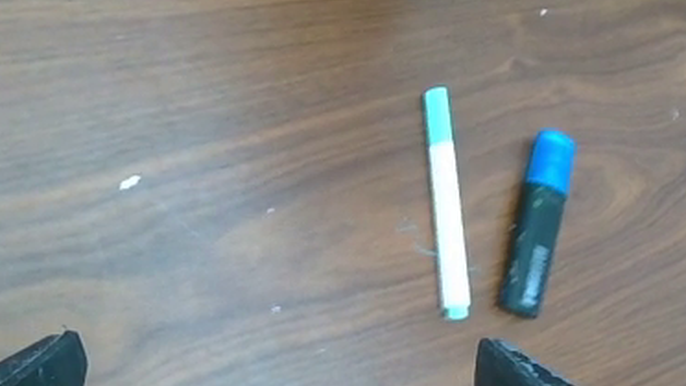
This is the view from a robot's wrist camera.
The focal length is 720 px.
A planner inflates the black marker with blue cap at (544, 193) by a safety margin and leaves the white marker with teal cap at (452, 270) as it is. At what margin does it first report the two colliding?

0.02 metres

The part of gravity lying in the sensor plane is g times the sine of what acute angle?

29°

